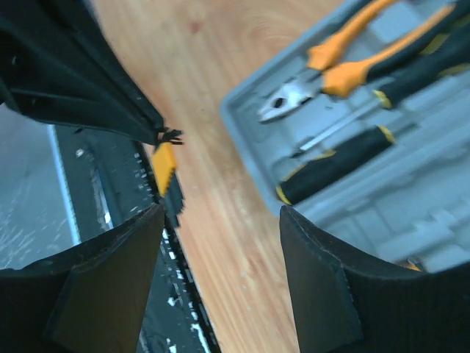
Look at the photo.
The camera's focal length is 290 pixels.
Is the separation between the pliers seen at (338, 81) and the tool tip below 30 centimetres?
yes
